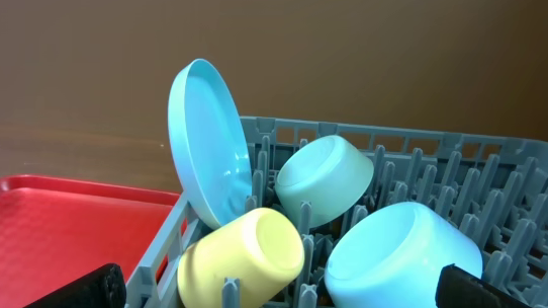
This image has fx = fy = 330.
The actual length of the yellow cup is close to 3.9 inches.
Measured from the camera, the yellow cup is 8.6 inches away.
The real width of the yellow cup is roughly 2.4 inches.
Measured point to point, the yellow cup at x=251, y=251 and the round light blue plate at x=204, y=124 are 7.2 inches apart.
